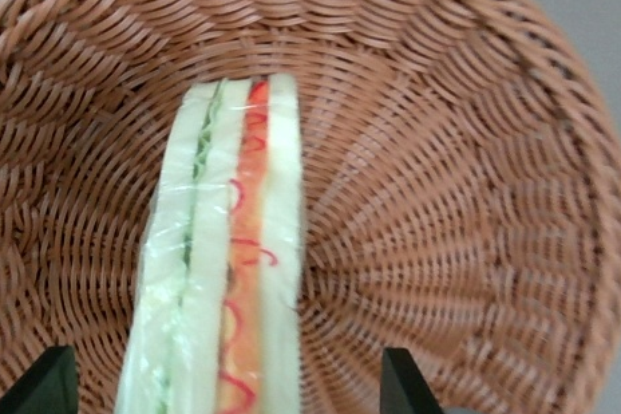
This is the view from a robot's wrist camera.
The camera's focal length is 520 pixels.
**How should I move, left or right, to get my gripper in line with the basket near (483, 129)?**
right

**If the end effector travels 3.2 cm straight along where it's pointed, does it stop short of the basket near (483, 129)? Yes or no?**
yes

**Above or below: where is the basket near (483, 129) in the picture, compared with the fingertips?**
above

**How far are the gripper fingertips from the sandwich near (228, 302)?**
2.2 cm

